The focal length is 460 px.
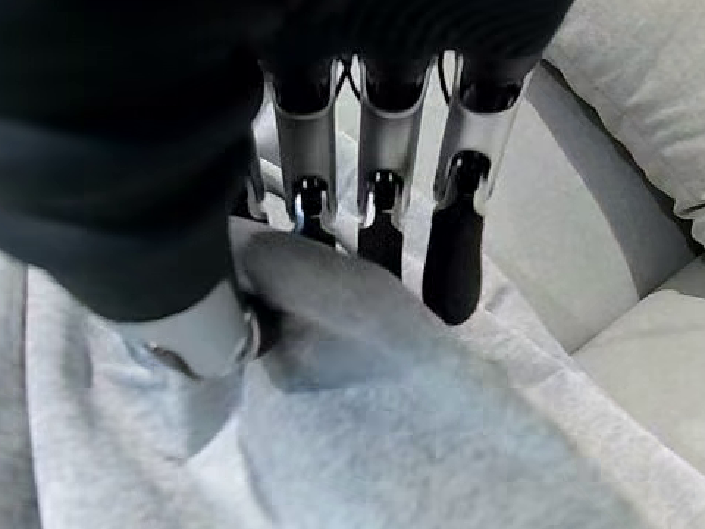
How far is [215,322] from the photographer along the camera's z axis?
0.09 metres

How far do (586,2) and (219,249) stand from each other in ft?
1.15

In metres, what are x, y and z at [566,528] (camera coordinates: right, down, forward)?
(0.058, 0.071, 0.123)

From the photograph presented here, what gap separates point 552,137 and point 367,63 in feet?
1.13

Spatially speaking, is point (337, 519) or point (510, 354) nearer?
point (337, 519)

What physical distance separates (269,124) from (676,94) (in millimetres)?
281

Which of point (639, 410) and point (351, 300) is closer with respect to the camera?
point (351, 300)

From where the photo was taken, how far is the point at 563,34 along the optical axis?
0.34m

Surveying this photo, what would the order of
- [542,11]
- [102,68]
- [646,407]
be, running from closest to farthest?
[102,68], [542,11], [646,407]

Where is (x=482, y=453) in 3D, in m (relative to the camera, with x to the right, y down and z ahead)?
(0.037, 0.054, 0.130)

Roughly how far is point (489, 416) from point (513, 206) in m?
0.30

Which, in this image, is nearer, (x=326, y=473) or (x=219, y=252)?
(x=219, y=252)

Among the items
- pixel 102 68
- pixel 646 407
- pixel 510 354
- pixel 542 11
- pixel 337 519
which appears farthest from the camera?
pixel 646 407

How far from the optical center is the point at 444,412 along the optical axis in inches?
5.25

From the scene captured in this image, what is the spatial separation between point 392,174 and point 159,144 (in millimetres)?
98

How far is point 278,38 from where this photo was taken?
67 millimetres

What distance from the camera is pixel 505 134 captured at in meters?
0.12

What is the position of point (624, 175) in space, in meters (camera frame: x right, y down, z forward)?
(0.238, -0.077, 0.418)

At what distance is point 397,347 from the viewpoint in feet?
0.43

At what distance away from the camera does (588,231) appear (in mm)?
417

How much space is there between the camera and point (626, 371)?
0.36 meters

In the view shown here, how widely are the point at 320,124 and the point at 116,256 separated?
0.08 m

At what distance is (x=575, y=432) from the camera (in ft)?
0.55
